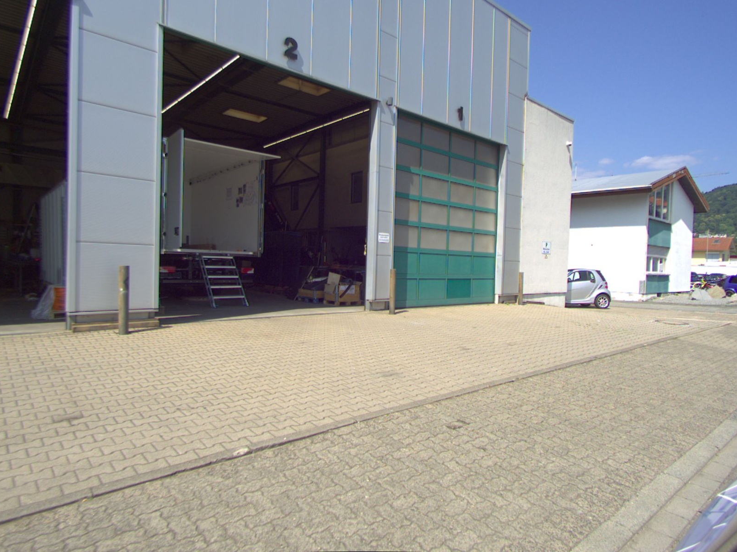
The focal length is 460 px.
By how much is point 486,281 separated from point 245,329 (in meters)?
8.41

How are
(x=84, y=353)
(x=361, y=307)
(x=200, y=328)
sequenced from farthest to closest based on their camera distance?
(x=361, y=307), (x=200, y=328), (x=84, y=353)

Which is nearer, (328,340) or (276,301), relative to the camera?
(328,340)

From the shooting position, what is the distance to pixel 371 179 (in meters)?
10.6

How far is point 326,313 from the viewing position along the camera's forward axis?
10.1 meters

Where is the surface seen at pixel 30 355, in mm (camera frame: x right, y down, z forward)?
(-3978, 900, 5361)

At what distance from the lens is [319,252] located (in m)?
22.8

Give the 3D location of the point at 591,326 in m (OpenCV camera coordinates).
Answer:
(5.05, 1.11, 10.41)

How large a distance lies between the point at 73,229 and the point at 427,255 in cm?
803

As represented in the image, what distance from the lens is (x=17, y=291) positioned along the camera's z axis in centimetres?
1367

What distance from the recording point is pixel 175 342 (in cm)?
651

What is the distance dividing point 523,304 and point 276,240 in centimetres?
800

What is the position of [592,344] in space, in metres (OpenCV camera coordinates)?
(4.05, 1.19, 8.33)

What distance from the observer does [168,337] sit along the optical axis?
6807mm

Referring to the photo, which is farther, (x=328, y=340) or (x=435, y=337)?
(x=435, y=337)

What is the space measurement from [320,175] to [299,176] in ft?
7.53

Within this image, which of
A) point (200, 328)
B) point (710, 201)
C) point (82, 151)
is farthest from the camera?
point (710, 201)

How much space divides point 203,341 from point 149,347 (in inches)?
29.7

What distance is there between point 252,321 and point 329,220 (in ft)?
48.0

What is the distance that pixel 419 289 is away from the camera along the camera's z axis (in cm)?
1198

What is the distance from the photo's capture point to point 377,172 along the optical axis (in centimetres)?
1052

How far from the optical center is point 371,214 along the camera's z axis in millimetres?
10584

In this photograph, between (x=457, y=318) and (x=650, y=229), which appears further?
(x=650, y=229)
